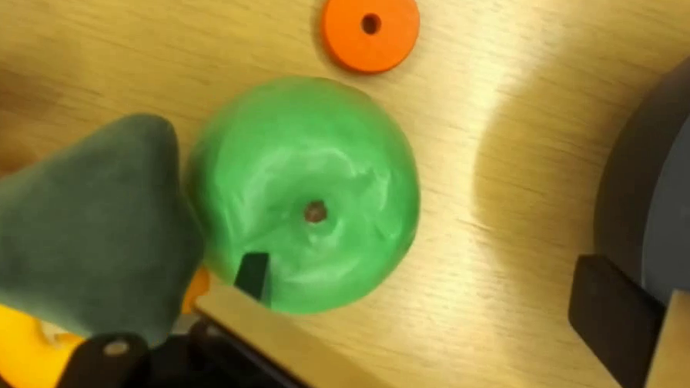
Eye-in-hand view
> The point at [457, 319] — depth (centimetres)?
24.7 centimetres.
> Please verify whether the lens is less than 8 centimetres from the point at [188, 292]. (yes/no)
No.
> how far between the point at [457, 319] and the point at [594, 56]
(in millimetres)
123 millimetres.
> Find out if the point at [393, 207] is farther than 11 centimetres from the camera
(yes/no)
Yes.
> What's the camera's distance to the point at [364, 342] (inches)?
9.5 inches.
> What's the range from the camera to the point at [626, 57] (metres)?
0.237 metres.
